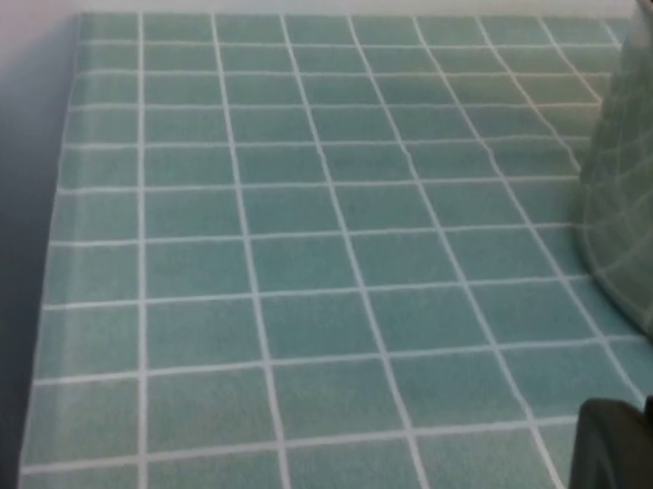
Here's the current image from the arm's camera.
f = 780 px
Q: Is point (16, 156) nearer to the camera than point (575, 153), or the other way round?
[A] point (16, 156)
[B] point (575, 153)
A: [B]
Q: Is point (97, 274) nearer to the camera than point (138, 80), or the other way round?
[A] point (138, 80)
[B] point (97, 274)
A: [B]
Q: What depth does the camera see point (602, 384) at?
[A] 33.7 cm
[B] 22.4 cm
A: [A]
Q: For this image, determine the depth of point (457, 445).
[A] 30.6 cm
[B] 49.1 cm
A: [A]
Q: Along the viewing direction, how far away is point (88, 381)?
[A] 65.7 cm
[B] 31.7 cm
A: [B]
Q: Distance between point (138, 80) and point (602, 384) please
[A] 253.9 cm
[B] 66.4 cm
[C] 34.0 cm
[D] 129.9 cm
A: [C]
